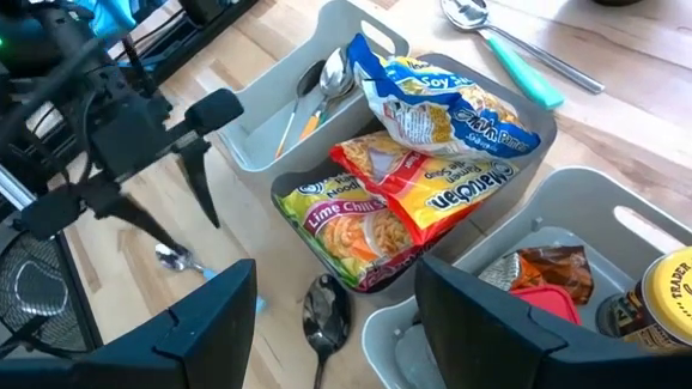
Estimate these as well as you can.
Question: If the gripper shifted slightly left, as seen from its camera, would its distance to the yellow lid become smaller or larger? Format: JSON
Answer: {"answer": "larger"}

Question: If the gripper needs to retreat from the yellow lid, does it go left or right from the camera's viewpoint? Format: JSON
Answer: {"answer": "left"}

